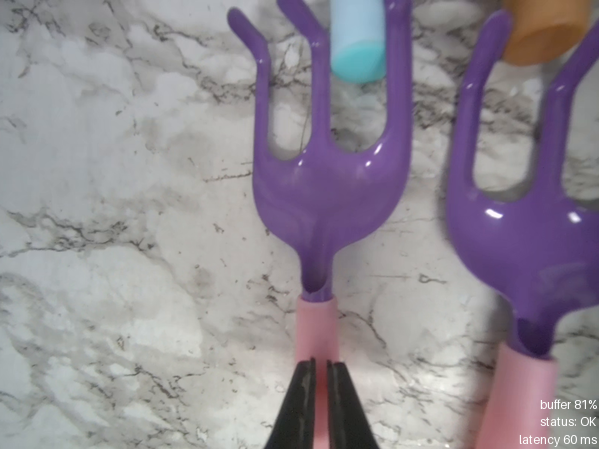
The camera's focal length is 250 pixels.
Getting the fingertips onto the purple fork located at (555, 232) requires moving 88mm right, 45mm up and 21mm forward.
